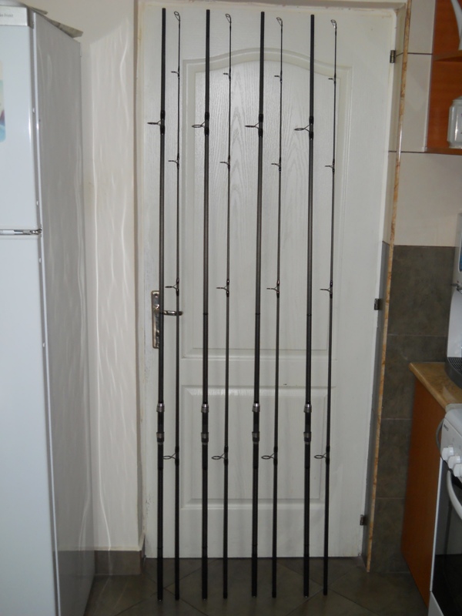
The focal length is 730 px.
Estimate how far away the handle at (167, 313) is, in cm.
262.3
